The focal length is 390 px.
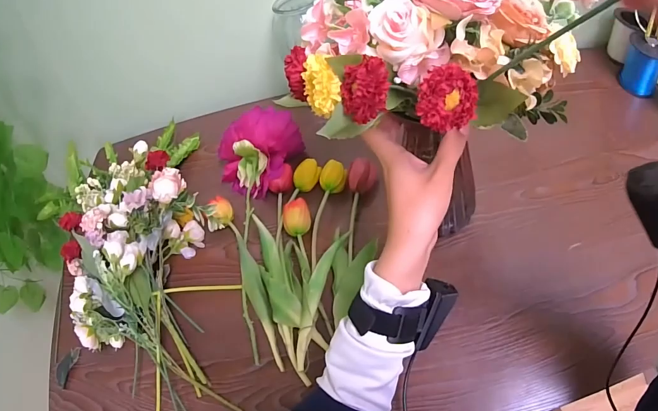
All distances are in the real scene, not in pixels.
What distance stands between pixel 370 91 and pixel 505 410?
356 mm

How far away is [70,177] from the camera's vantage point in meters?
0.606

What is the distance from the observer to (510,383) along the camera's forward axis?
1.198 ft

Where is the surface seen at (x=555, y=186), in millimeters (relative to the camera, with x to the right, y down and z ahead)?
(317, -23, 483)

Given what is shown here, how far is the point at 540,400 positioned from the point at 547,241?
206 millimetres

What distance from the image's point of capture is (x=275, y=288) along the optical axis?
0.476 metres

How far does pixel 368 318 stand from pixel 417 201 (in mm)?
105

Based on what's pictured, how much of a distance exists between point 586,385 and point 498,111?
34.6 centimetres

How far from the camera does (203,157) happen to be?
0.677 metres

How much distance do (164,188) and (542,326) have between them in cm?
49.3

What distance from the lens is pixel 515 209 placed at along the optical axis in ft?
1.569

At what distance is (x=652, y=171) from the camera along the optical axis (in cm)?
18.6

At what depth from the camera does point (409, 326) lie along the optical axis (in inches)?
12.75

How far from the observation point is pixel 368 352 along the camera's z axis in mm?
315

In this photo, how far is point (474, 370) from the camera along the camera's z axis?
0.385 meters

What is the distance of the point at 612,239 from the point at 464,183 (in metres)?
0.219

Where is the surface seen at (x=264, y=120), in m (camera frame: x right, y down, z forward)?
(-0.098, -0.125, 0.570)

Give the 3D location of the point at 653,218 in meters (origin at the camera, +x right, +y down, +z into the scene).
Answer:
(0.210, 0.013, 0.191)
